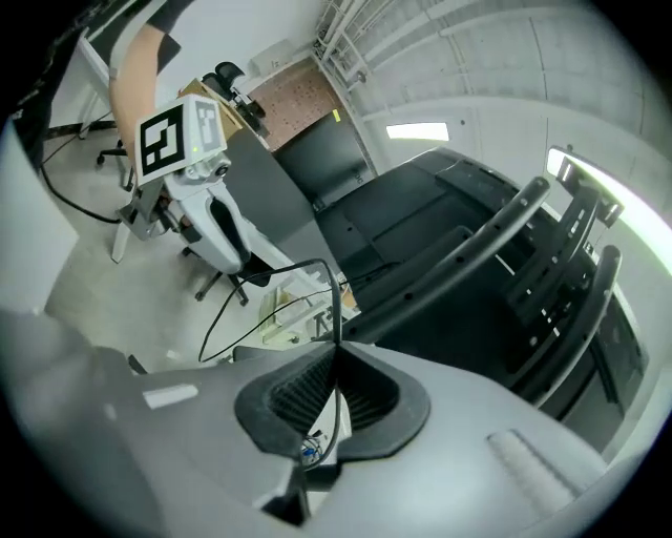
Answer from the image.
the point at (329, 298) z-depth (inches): 40
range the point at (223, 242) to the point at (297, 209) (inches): 20
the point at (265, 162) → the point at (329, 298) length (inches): 32
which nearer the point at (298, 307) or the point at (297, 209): point at (297, 209)
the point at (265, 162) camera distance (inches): 18
